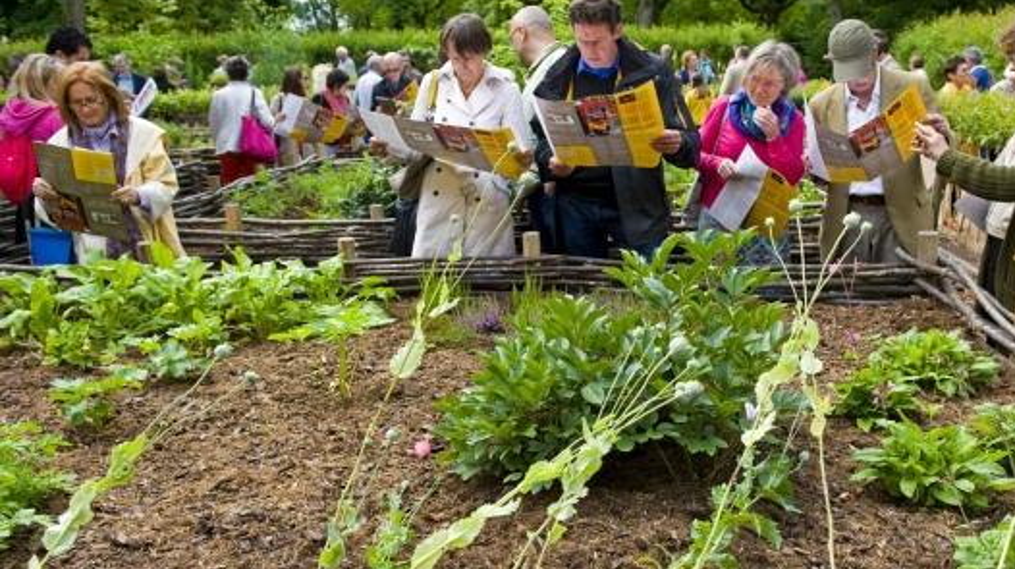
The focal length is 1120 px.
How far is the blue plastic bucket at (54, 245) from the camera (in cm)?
589.5
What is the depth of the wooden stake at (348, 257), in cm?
555.5
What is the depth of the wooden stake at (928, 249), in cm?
525.4
